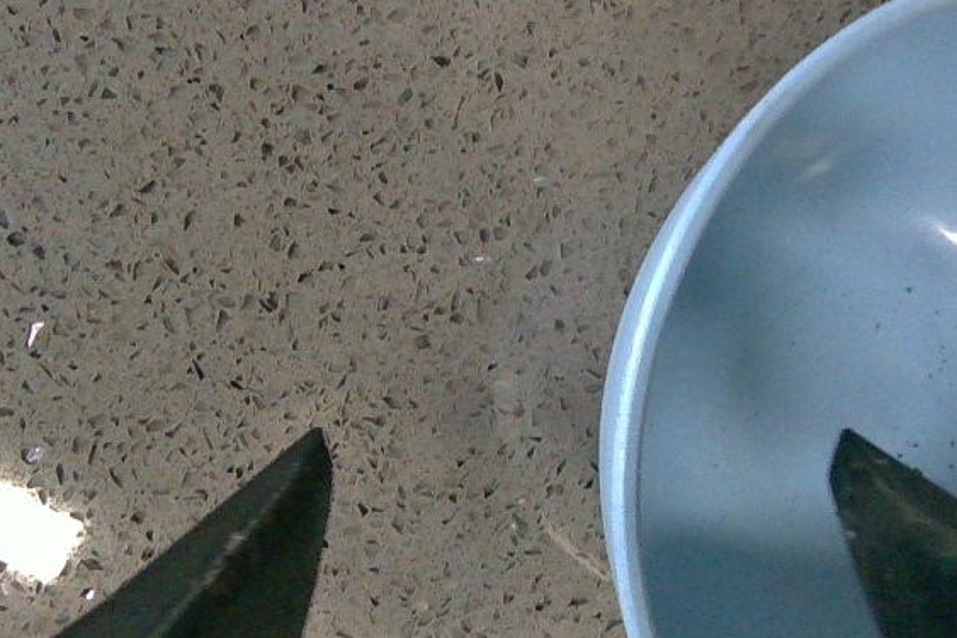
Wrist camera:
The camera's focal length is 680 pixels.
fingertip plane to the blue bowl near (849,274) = 1.7 inches.
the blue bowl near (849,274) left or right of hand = Right.
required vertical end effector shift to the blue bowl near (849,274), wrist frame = Up 0.3 inches.
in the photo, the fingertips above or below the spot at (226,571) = Above.
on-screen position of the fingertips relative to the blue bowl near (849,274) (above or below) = Below.
